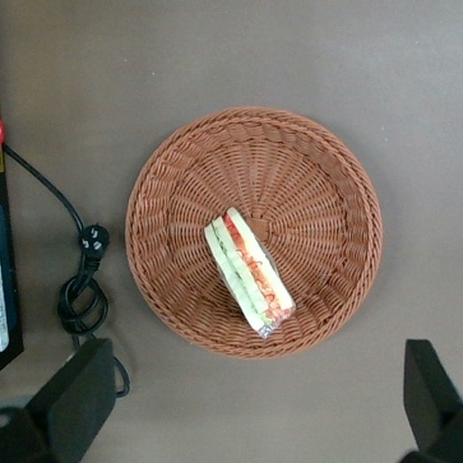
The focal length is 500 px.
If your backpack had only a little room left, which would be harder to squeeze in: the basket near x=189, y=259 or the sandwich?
the basket

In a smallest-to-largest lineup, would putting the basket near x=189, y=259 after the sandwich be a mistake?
no

